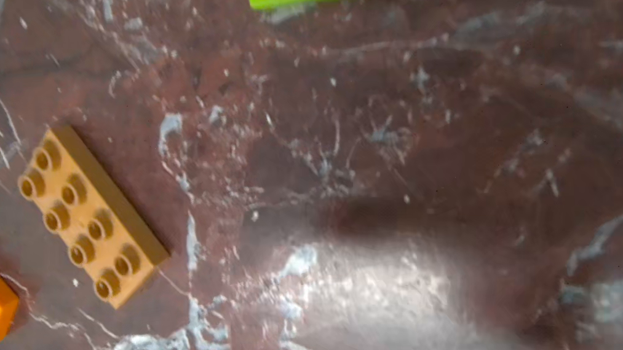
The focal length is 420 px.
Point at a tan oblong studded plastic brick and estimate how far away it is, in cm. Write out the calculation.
Position in the image: (87, 210)
Endpoints: (36, 149), (141, 285)
Apparent size = sqrt((141 - 36)**2 + (285 - 149)**2) = 172 px
Real size ~ 6.3 cm
Distance from the camera = focal length * real size / apparent size = 420 * 6.3 / 172 = 15.4 cm
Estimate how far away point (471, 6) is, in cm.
10.3
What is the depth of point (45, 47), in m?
0.16
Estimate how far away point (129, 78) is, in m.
0.15
